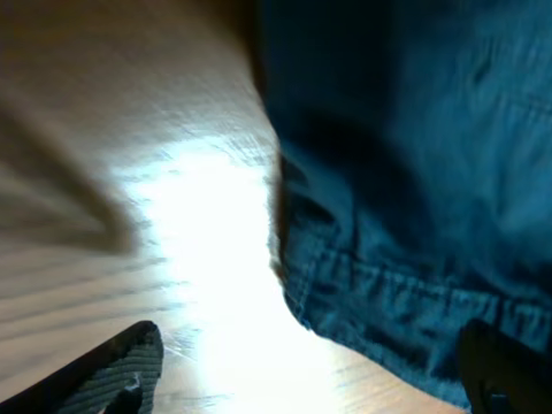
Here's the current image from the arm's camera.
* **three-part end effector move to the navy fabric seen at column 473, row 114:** right 0.049 metres / up 0.048 metres / forward 0.042 metres
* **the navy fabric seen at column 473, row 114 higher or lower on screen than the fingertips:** higher
